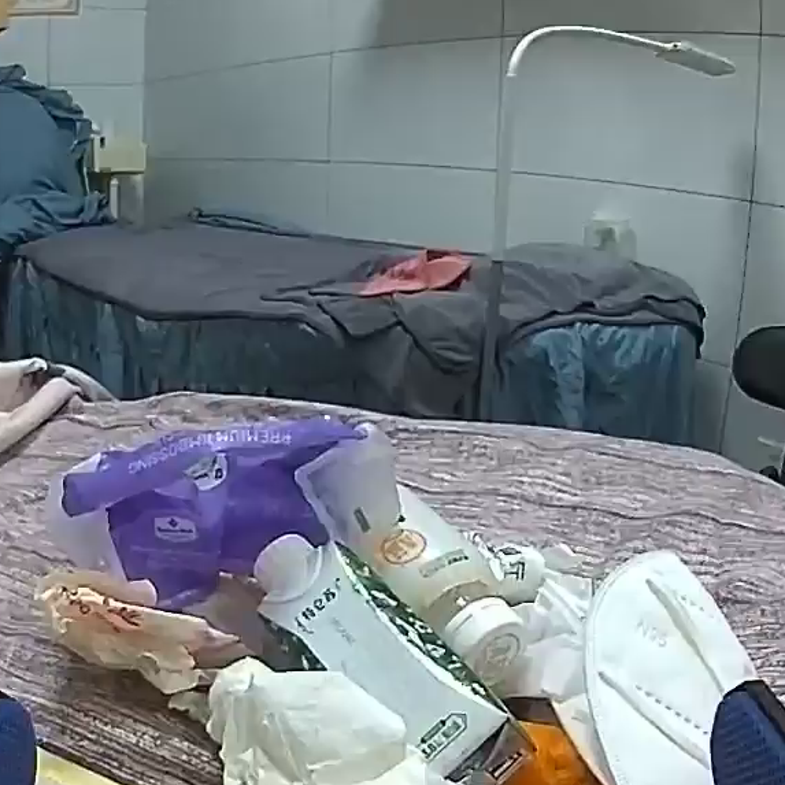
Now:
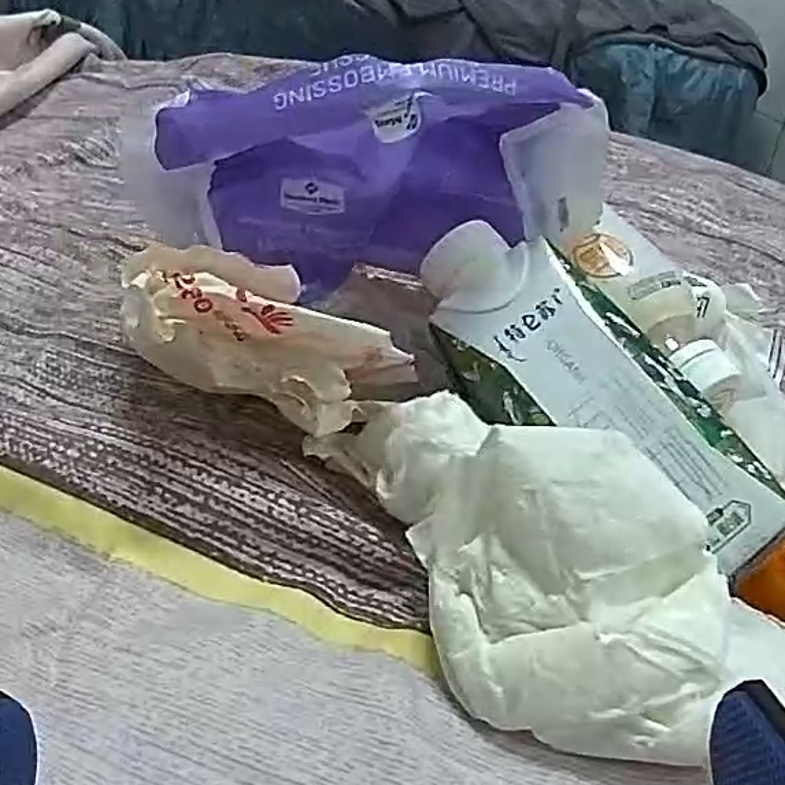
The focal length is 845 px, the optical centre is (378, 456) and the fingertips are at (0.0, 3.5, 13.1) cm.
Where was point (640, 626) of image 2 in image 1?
out of view
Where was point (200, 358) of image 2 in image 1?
[88, 645]
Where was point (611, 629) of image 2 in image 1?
out of view
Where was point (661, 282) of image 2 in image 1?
[447, 560]
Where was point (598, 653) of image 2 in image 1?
out of view
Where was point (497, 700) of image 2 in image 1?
out of view
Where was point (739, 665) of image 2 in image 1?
out of view
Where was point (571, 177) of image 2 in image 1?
[363, 493]
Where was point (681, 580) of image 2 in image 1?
[387, 768]
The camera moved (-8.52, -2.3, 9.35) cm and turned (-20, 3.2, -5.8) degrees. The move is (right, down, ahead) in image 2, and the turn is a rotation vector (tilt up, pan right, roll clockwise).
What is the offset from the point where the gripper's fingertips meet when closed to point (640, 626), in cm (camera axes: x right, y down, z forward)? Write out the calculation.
Same point in image 1: out of view, so can't triangulate
Depth ≈ 17.0 cm
Right of the camera ≈ 5.5 cm
Down from the camera ≈ 3.6 cm
From the fingertips = (right, down, depth) − fingertips = (5.5, 3.6, 17.0) − (0.0, 3.5, 13.1) = (5.5, 0.1, 3.9) cm
Would closing now pinch that exact spot? no
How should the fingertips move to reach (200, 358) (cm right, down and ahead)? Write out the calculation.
Same point in image 1: (88, 645)
Lens distortion: too large to triangulate
Depth ≈ 21.2 cm
Right of the camera = (x − centre x) × depth / focal length = (200 − 378) × 21.2 / 845 = -4.5 cm
Down from the camera = (y − centre y) × depth / focal length = (358 − 456) × 21.2 / 845 = -2.5 cm
From the fingertips = (right, down, depth) − fingertips = (-4.5, -2.5, 21.2) − (0.0, 3.5, 13.1) = (-4.5, -6.0, 8.1) cm
Would closing now pinch that exact spot? no
